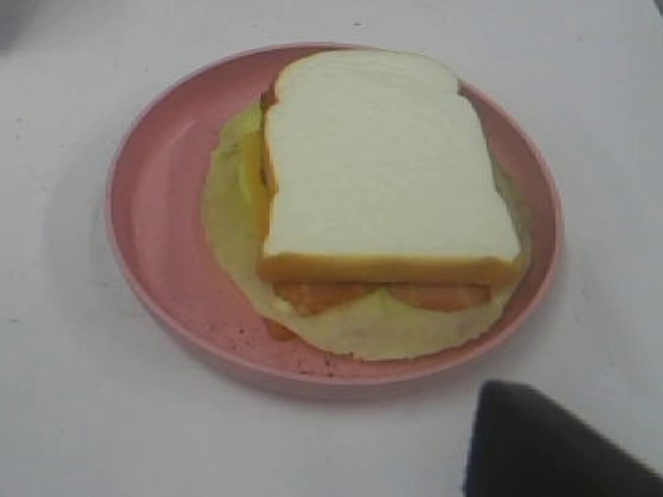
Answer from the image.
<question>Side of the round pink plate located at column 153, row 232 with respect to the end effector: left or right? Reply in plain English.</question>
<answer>Should be left.</answer>
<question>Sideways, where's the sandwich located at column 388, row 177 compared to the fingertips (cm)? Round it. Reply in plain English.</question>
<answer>That's 9 centimeters to the right.</answer>
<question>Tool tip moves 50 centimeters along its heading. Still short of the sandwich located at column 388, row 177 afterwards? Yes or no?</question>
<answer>no</answer>
